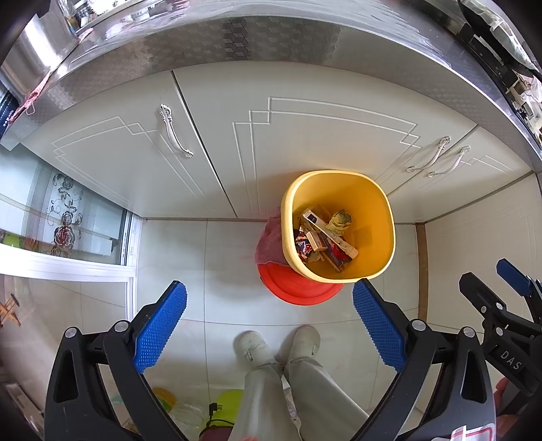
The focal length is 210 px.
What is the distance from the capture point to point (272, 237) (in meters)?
0.58

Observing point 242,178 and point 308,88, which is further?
point 242,178

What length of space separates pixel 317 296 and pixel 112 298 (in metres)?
0.90

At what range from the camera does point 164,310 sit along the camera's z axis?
8.4cm

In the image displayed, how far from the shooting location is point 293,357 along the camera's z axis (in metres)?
0.68

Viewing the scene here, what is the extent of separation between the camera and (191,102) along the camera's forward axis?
215mm

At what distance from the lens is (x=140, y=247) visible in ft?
2.70

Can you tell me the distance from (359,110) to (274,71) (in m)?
0.12

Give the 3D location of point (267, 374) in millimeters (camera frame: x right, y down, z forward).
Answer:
(-13, 529, 592)

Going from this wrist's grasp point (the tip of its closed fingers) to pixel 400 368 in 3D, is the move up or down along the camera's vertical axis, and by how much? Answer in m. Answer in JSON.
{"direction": "down", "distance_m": 0.018}

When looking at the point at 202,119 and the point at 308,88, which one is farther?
the point at 202,119

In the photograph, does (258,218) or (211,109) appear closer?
(211,109)

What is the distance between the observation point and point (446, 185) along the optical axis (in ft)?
1.27

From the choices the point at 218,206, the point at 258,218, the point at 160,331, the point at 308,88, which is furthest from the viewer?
the point at 258,218

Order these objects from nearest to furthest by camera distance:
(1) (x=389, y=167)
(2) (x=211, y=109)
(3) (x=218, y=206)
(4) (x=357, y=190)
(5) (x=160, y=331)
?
(5) (x=160, y=331) < (2) (x=211, y=109) < (1) (x=389, y=167) < (4) (x=357, y=190) < (3) (x=218, y=206)

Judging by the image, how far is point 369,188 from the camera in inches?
15.74

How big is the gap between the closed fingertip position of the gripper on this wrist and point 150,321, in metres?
0.08

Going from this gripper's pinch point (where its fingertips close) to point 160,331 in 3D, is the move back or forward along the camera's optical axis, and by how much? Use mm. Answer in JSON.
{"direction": "back", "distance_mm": 54}

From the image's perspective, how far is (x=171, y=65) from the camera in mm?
135

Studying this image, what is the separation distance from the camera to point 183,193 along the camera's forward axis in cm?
53.4

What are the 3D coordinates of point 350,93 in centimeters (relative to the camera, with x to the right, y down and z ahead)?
(9.0, -14.7, 19.1)

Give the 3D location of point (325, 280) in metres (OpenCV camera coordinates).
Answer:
(0.089, 0.094, 0.324)

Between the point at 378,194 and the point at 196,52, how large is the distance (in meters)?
0.40

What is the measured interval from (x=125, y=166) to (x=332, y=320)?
0.87 m

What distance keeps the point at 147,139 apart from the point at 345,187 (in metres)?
0.40

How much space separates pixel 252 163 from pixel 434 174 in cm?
39.1

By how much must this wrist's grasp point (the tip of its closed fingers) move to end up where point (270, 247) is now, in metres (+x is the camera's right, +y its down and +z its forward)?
(0.001, 0.031, 0.442)
